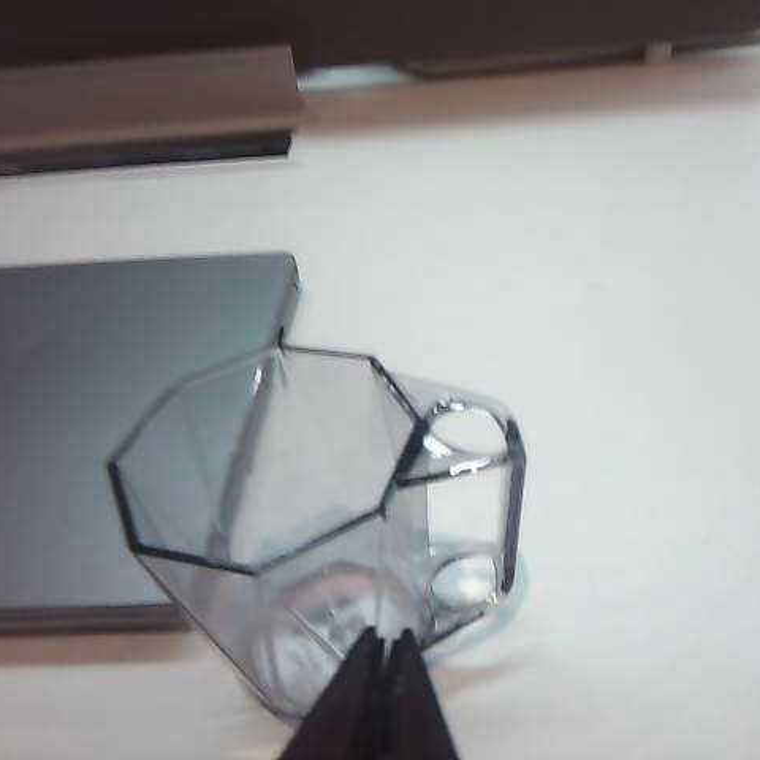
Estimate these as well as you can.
Q: How far should I advance the hand so its fingertips are level with the cup located at column 401, row 482 in m?
A: 0.076 m
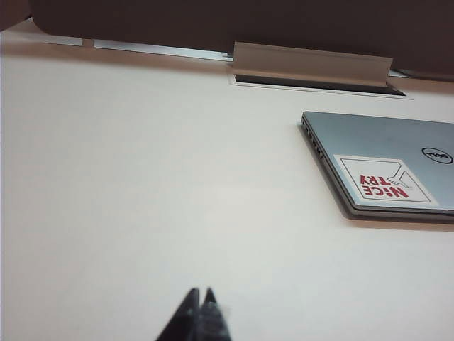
Q: How far should I advance the hand so its fingertips are level with the laptop located at column 388, row 166 in m?
A: 0.287 m
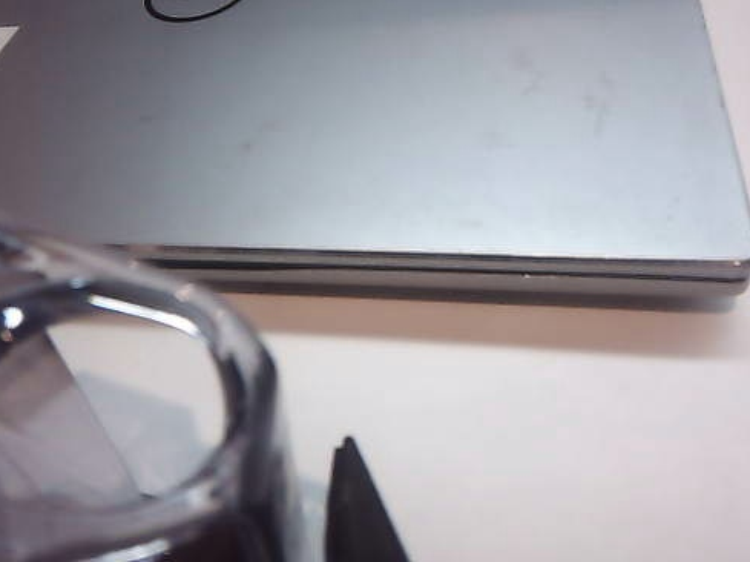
Q: How far should I advance the hand so its fingertips are level with the laptop located at column 410, row 59 in m?
A: 0.131 m
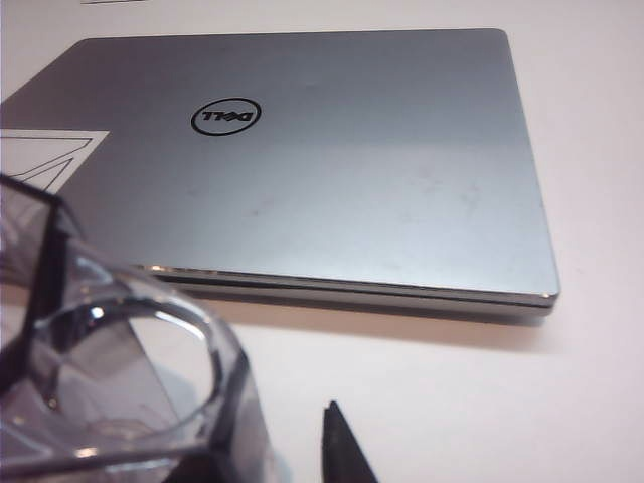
Q: How far should I advance the hand so its fingertips are level with the laptop located at column 334, row 168 in m?
A: 0.144 m
